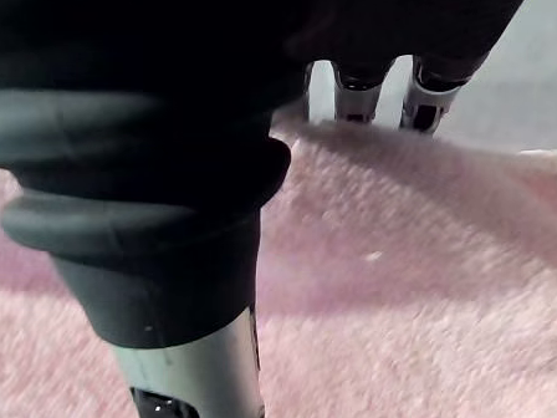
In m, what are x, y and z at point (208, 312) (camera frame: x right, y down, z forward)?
(-0.011, 0.017, 0.060)

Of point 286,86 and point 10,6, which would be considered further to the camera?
point 286,86

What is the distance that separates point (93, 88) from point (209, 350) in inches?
1.65

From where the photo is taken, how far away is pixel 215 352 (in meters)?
0.062

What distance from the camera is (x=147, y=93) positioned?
4.7 centimetres

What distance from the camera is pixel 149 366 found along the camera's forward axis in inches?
2.39

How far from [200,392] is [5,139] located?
47 millimetres

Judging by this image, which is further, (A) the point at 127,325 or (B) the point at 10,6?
(A) the point at 127,325

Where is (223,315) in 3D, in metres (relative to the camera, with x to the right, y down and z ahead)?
(-0.009, 0.018, 0.062)

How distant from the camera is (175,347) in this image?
60 millimetres

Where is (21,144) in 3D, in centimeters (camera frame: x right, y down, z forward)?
(-3.3, -0.8, 5.0)

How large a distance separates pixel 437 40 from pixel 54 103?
0.207 ft

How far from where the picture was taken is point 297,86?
0.212 feet

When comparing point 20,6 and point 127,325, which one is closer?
point 20,6

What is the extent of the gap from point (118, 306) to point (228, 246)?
20 mm

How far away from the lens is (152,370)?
0.061m

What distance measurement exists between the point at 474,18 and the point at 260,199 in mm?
45

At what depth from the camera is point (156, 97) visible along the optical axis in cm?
4.7

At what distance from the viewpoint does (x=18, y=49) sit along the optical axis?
4.3 centimetres

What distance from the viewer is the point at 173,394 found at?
0.062 metres
